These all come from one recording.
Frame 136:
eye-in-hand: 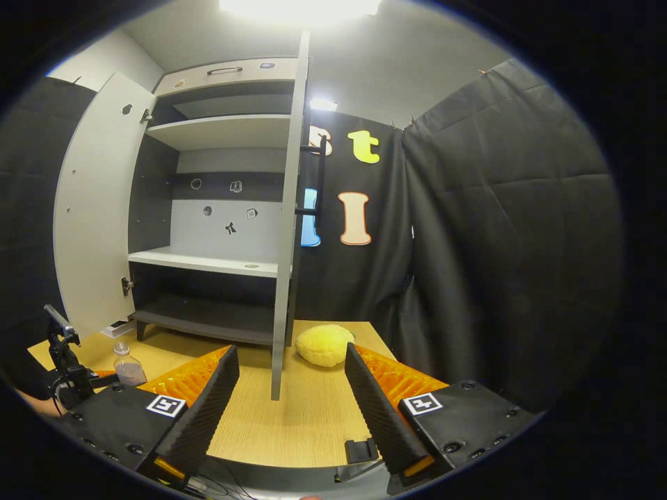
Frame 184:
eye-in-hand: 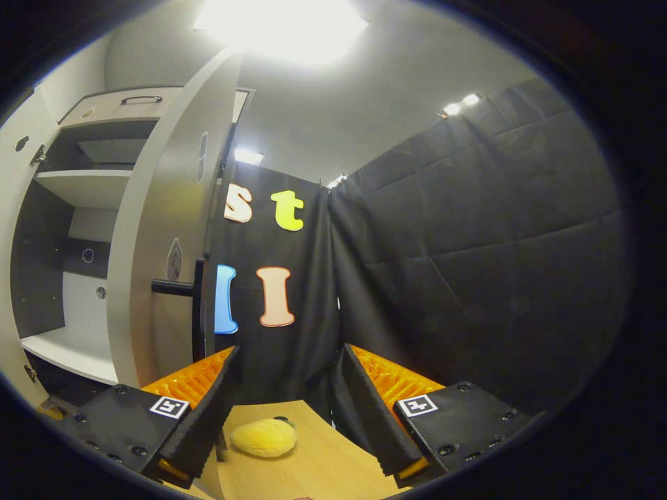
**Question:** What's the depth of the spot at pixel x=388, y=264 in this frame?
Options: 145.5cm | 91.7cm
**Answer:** 91.7cm

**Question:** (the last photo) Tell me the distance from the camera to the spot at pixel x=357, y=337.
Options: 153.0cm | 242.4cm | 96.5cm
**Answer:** 96.5cm

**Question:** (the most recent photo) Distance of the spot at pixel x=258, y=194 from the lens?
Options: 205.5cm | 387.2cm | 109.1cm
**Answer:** 109.1cm

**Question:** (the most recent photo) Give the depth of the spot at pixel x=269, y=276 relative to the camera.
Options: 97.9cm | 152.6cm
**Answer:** 97.9cm

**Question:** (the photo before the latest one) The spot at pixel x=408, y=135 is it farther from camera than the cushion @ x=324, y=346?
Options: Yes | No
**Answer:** Yes

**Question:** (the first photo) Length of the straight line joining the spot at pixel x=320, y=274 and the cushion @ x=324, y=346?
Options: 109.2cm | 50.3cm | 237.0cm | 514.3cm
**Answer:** 50.3cm

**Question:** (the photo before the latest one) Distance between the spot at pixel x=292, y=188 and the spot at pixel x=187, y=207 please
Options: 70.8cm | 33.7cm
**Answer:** 70.8cm

